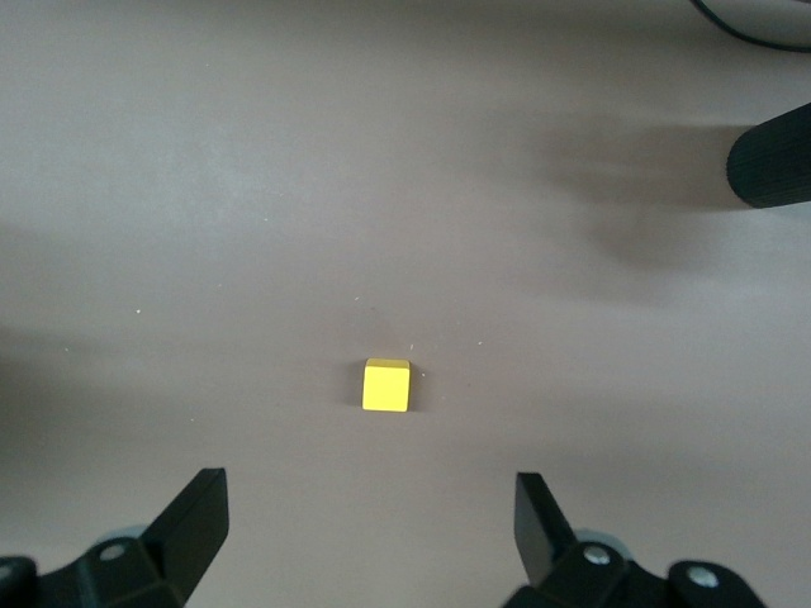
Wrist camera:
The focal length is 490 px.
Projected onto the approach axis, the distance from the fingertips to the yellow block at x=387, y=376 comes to 371 millimeters.
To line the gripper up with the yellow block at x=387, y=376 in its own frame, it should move 9 millimeters left and 61 millimeters down.
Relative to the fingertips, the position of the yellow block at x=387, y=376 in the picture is higher.
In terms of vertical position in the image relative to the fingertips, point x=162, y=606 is further down.
